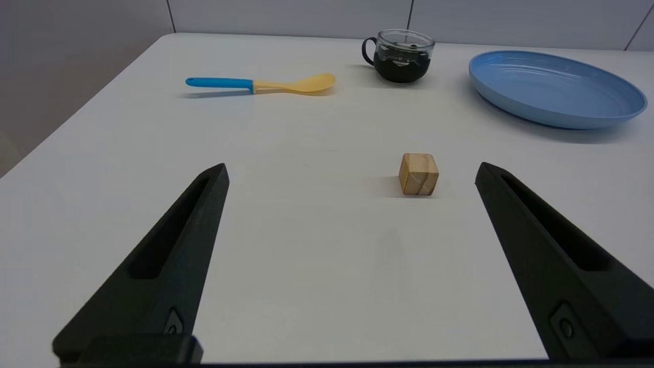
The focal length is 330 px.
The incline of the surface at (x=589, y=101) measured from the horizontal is 3°.
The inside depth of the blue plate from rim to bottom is 23 mm.
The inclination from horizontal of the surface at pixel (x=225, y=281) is 0°.
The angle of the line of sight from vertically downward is 49°.
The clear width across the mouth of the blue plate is 195 mm.
